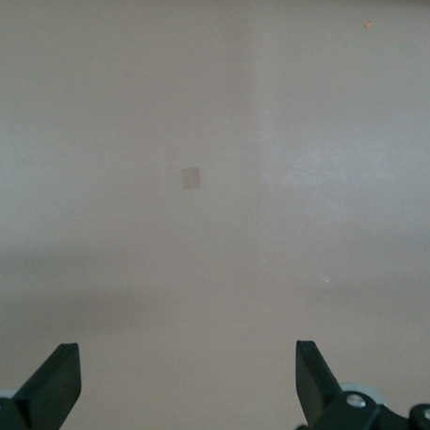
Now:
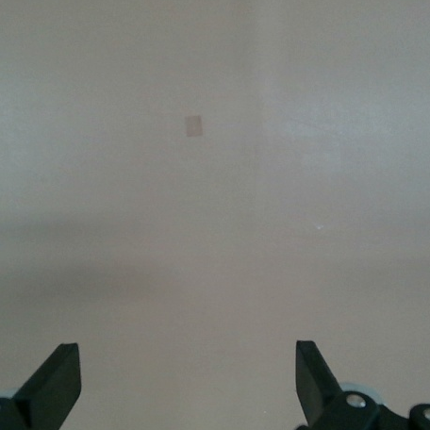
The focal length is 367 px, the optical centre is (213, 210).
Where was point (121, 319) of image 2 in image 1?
[115, 389]
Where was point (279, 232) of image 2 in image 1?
[285, 287]
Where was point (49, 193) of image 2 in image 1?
[36, 254]
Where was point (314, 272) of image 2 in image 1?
[323, 328]
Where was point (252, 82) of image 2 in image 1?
[250, 131]
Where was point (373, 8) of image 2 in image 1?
[370, 55]
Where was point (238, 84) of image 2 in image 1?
[236, 134]
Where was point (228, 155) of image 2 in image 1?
[228, 207]
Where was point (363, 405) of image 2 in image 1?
on the gripper
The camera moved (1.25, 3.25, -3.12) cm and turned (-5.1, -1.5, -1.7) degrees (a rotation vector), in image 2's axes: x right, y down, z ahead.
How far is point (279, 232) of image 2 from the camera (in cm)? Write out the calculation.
Match in image 1: (285, 287)
Lens distortion: small
Without the rotation = (285, 287) rotated by (5.1, 1.5, 1.7) degrees = (292, 256)
Parallax in y = 256 - 232 = 24 px
Pixels from centre = 256 - 210 = 46 px
Depth = (focal length × move down - pixels from centre × move ahead) / parallax = (367 × 3.25 - 46 × (-3.12)) / 24 = (1192.75 - (-143.52)) / 24 = 1336.27 / 24 = 55.7 cm
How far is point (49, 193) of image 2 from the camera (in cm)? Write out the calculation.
Match in image 1: (36, 254)
Lens distortion: small
Without the rotation = (36, 254) rotated by (5.1, 1.5, 1.7) degrees = (48, 216)
Parallax in y = 216 - 193 = 23 px
Pixels from centre = 216 - 210 = 6 px
Depth = (focal length × move down - pixels from centre × move ahead) / parallax = (367 × 3.25 - 6 × (-3.12)) / 23 = (1192.75 - (-18.72)) / 23 = 1211.47 / 23 = 52.7 cm
